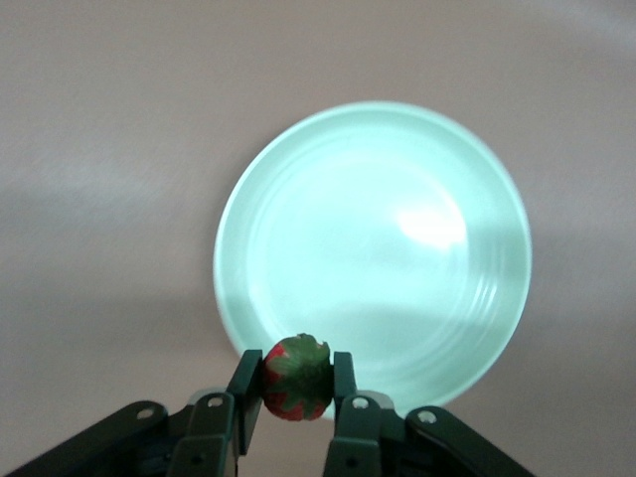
* **range to the small red strawberry (m):** 0.140
* **the plate distance from lens (m):** 0.258
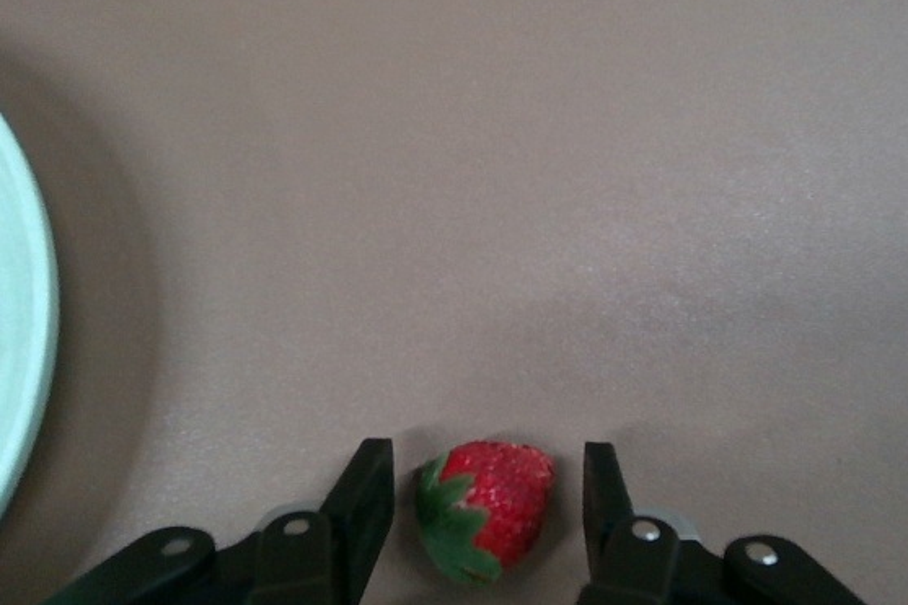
* **range to the plate (m):** 0.148
* **the small red strawberry distance from lens (m):** 0.141
